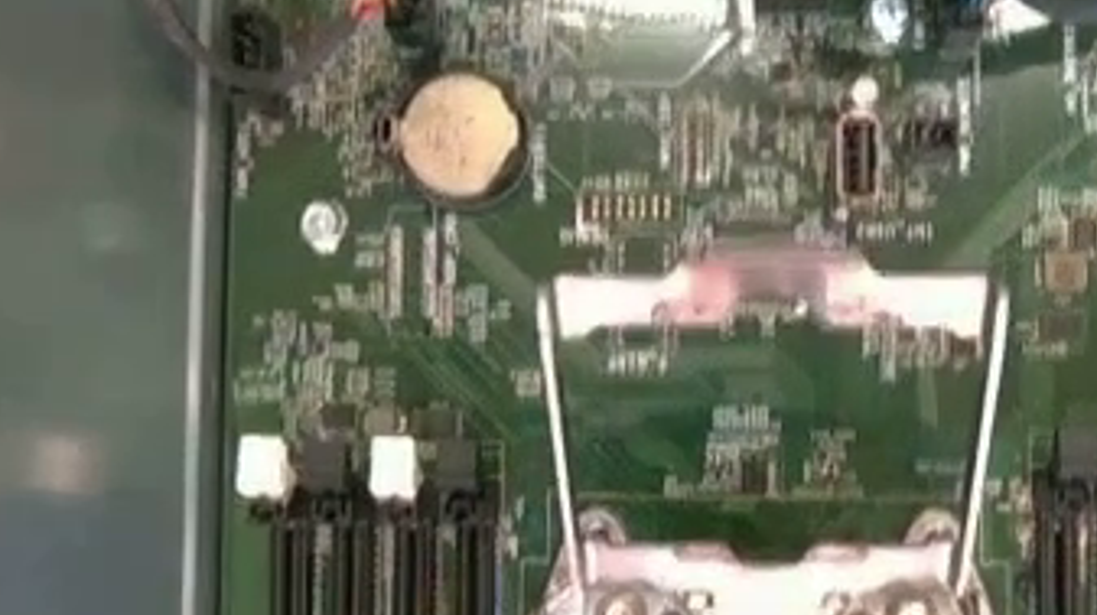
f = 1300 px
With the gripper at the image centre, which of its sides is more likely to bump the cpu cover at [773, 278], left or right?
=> right
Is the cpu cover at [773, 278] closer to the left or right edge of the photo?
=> right
